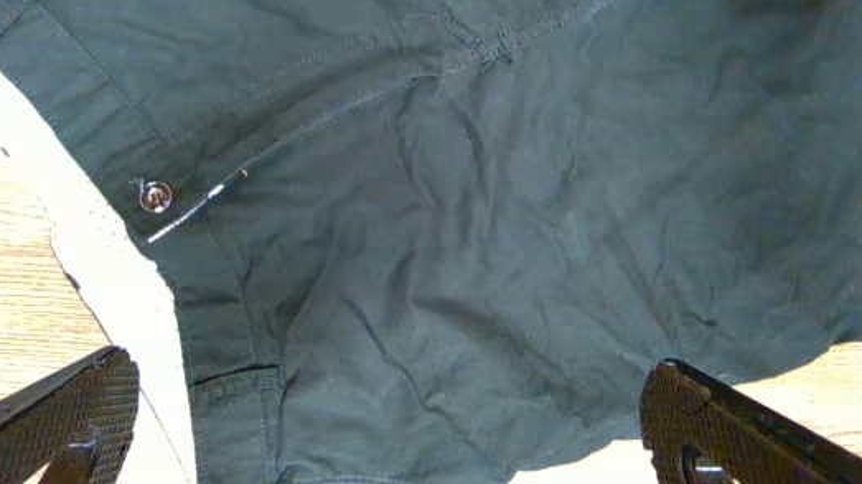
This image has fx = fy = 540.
(1) Were the small button @ [155, 193] moved across to the gripper's other side, would it appear right of the gripper in the image?
Solution: yes
(2) If the camera swivels sideways, in which direction, right or left, is the small button @ [155, 193] lost before it is ever centred?
Solution: right
